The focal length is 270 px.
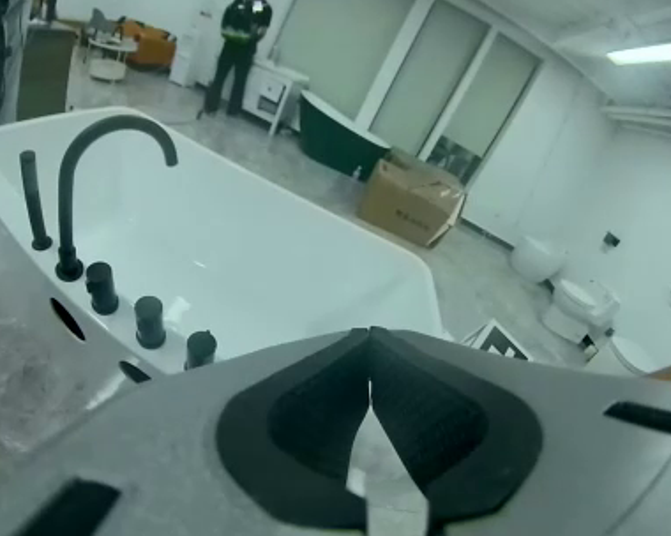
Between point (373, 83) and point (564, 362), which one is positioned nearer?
point (564, 362)

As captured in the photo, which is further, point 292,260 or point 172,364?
point 292,260

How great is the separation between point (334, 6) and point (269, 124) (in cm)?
189.5

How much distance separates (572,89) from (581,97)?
0.619 feet

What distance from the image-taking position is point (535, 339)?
1.985 metres

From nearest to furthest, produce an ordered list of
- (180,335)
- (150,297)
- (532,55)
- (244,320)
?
(150,297) < (180,335) < (244,320) < (532,55)

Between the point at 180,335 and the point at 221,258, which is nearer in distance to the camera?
the point at 180,335

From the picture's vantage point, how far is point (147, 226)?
1082 mm

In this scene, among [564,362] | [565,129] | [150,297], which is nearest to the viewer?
[150,297]

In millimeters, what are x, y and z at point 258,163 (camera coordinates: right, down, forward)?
(-736, -951, 2322)

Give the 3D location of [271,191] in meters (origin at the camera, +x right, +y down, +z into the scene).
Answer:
(-0.242, -0.275, 0.947)

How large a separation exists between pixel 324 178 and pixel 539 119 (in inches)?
119.12

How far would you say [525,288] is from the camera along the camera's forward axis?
273.0cm

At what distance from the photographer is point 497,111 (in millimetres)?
2763

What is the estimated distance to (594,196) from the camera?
8.546ft

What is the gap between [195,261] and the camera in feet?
3.638

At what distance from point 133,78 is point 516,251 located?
5.645 meters

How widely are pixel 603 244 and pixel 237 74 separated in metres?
4.960

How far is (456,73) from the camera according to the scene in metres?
2.627

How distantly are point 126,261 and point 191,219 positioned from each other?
319 millimetres

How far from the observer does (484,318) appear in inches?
76.36

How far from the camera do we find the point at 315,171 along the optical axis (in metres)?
2.704

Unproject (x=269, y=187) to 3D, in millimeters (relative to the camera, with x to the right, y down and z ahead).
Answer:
(-248, -287, 942)
